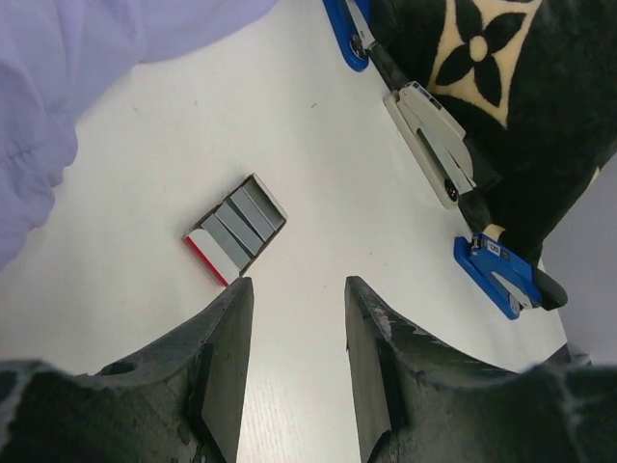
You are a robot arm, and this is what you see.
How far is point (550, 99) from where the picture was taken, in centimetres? 44.2 cm
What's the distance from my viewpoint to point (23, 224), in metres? 0.130 m
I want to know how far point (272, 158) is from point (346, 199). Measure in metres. 0.082 m
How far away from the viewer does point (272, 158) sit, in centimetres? 30.7 cm
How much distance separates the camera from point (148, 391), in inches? 1.9 in
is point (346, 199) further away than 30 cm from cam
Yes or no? yes
